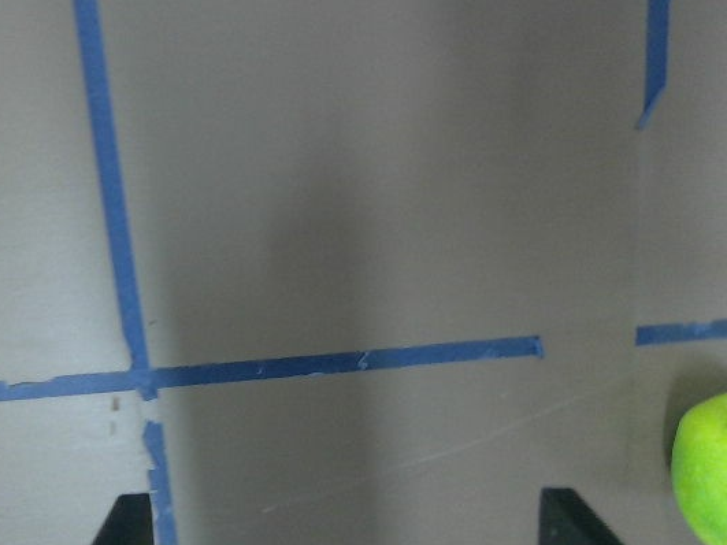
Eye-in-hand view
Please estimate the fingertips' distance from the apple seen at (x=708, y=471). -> 21.8 centimetres.
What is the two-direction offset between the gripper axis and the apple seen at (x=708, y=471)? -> 17.4 centimetres right / 4.5 centimetres down.
